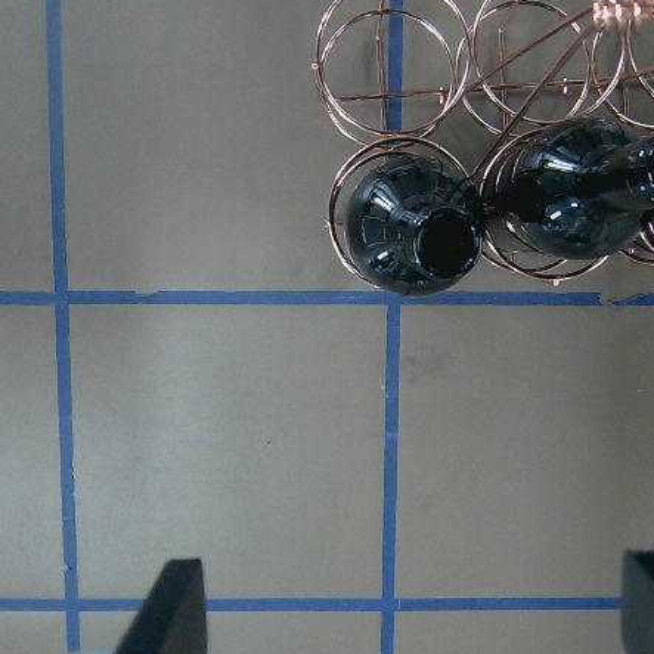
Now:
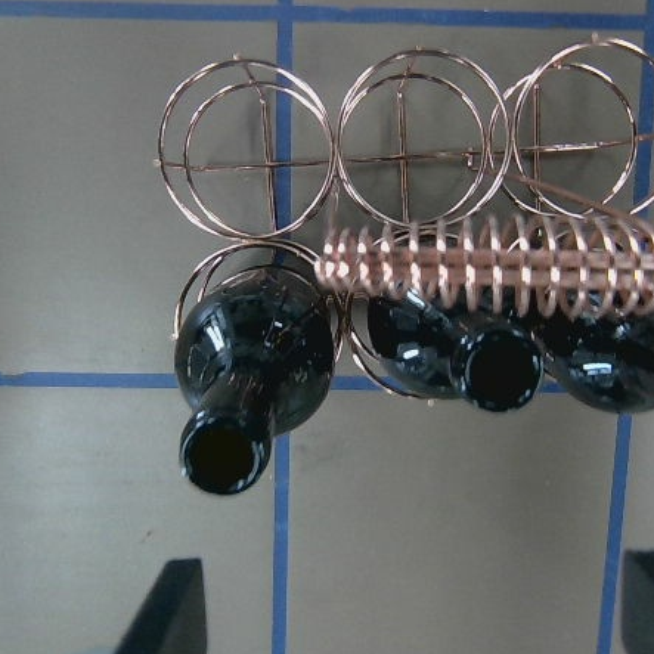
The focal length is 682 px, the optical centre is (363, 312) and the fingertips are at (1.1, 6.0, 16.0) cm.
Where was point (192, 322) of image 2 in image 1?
[357, 200]
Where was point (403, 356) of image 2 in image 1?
[550, 217]
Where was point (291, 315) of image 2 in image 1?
[451, 180]
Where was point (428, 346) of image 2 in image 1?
[581, 196]
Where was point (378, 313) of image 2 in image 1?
[525, 183]
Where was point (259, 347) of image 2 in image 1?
[432, 200]
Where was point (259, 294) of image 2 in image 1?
[413, 163]
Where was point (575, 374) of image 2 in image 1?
out of view
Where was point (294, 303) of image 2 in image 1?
[451, 171]
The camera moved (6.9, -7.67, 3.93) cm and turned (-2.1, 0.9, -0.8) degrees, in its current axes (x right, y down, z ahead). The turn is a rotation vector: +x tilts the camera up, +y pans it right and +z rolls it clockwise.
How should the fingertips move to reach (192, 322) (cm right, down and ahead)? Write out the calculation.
In image 1: (357, 200)
Lens distortion: small
With the camera's turn undone = (357, 200) rotated by (2.1, -0.9, 0.8) degrees = (348, 174)
Shift in x = 348 - 192 = 156 px
Pixels from centre = 348 - 363 = -15 px
Depth = (focal length * move right - pixels from centre * move ahead) / shift = (682 * 6.9 - (-15) * 3.93) / 156 = (4705.8 - (-58.95)) / 156 = 4764.75 / 156 = 30.5 cm
Right of the camera = (x - centre x) * depth / focal length = (192 - 363) * 30.5 / 682 = -7.6 cm
Down from the camera = (y - centre y) * depth / focal length = (322 - 312) * 30.5 / 682 = 0.4 cm
From the fingertips = (right, down, depth) - fingertips = (-7.6, 0.4, 30.5) - (1.1, 6.0, 16.0) = (-8.7, -5.6, 14.5) cm
Would the fingertips close on that exact spot? no
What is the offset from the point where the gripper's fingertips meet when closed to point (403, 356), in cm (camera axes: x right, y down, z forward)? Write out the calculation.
In image 1: (550, 217)
Lens distortion: small
With the camera's turn undone = (550, 217) rotated by (2.1, -0.9, 0.8) degrees = (541, 194)
Shift in y = 194 - 356 = -162 px
Pixels from centre = 194 - 312 = -118 px
Depth = (focal length * move down - pixels from centre * move ahead) / shift = (682 * (-7.67) - (-118) * 3.93) / (-162) = (-5230.94 - (-463.74)) / (-162) = -4767.2 / (-162) = 29.4 cm
Right of the camera = (x - centre x) * depth / focal length = (403 - 363) * 29.4 / 682 = 1.7 cm
Down from the camera = (y - centre y) * depth / focal length = (356 - 312) * 29.4 / 682 = 1.9 cm
From the fingertips = (right, down, depth) - fingertips = (1.7, 1.9, 29.4) - (1.1, 6.0, 16.0) = (0.6, -4.1, 13.4) cm
Would the fingertips close on that exact spot? no
